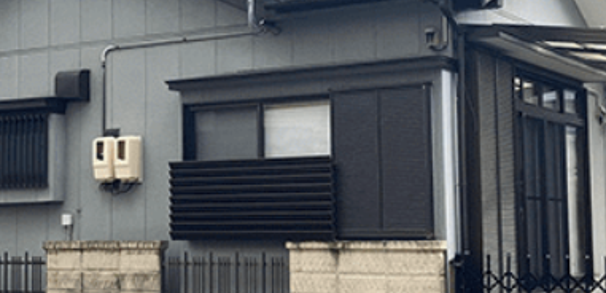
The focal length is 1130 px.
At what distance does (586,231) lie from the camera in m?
14.3

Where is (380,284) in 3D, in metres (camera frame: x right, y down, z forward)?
(0.70, 1.24, 10.18)

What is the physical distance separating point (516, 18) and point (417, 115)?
240 centimetres

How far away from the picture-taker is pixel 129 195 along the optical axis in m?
12.4

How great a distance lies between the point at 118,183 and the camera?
40.6 ft

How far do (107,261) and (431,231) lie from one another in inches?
137

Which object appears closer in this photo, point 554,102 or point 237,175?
point 237,175

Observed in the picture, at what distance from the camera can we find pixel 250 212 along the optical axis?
11.4 meters

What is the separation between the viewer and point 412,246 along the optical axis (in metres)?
9.99

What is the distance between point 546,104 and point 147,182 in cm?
492

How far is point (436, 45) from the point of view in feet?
34.9

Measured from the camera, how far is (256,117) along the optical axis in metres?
11.7

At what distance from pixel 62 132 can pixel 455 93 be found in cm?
466

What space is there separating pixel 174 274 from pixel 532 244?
4.04 meters

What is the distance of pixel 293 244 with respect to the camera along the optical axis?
418 inches

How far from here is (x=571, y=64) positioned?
13019 millimetres

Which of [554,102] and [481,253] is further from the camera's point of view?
[554,102]

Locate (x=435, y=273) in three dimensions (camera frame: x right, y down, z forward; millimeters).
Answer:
(1154, 1105, 9898)

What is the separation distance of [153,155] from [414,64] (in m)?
3.25

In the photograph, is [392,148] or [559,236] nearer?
[392,148]

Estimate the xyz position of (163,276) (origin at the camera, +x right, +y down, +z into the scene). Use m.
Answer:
(-1.45, 1.34, 11.68)
